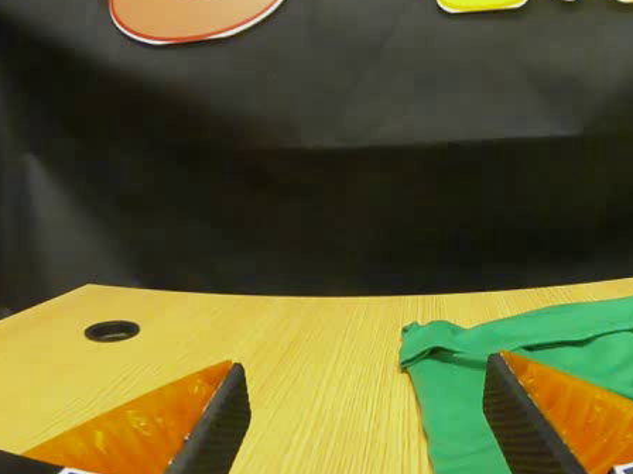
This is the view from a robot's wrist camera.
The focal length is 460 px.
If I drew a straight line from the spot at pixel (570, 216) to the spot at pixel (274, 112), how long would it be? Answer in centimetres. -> 38.9cm
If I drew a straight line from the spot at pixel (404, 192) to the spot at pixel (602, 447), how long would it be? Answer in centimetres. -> 45.7cm
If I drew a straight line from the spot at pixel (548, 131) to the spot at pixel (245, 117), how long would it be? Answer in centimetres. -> 37.1cm
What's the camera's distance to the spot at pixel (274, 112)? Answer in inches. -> 21.0in
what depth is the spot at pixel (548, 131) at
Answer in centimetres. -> 45.2cm
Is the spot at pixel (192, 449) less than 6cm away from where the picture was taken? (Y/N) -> N
